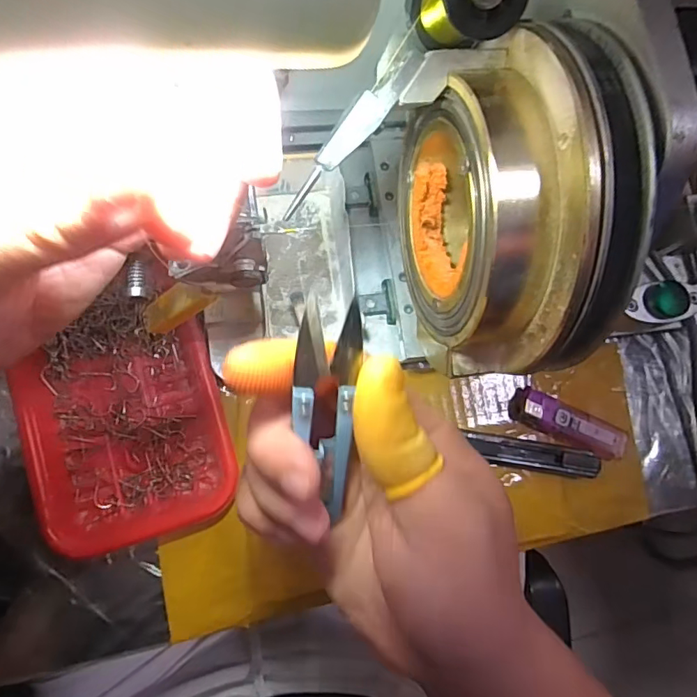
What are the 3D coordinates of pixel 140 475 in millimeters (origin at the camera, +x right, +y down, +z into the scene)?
(-122, 74, 283)

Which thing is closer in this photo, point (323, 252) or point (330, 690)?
point (323, 252)

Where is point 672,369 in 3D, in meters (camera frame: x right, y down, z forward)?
(0.234, 0.015, 0.349)

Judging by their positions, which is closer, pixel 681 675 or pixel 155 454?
pixel 155 454

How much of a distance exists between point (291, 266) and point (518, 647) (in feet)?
0.739

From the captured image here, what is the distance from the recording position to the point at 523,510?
1.035 ft

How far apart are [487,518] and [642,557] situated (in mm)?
1441

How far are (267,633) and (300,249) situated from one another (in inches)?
12.41

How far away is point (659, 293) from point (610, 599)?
1413mm

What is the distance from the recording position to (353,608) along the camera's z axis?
7.52 inches

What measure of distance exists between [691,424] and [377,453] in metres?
0.301

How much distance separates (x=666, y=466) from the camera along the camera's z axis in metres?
0.338

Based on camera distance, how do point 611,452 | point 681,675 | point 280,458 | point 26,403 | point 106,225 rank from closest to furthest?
point 106,225 → point 280,458 → point 26,403 → point 611,452 → point 681,675

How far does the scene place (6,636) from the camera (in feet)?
0.892

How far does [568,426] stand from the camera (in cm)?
31.9

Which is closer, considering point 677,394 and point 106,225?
point 106,225

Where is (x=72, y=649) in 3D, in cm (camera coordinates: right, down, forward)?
(-15.4, 16.8, 26.9)

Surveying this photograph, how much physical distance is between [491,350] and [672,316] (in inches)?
7.28

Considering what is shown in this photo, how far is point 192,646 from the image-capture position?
1.352 ft

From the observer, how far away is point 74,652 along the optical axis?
0.269 meters

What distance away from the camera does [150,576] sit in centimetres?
27.9

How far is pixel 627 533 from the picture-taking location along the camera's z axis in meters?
1.295

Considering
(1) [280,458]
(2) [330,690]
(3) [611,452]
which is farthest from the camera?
(2) [330,690]
